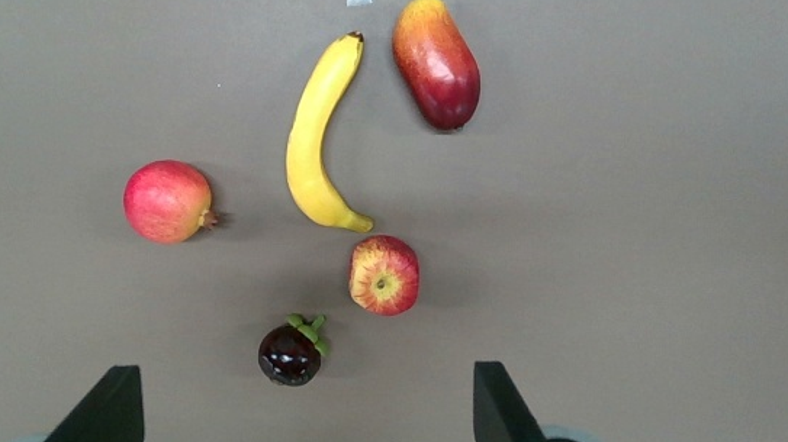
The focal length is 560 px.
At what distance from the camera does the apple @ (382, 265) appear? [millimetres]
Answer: Around 510 mm
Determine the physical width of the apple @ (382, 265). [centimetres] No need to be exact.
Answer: Around 6 cm
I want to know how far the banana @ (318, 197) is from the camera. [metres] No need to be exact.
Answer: Around 0.53 m
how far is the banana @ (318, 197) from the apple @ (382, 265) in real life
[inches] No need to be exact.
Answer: Around 3 in
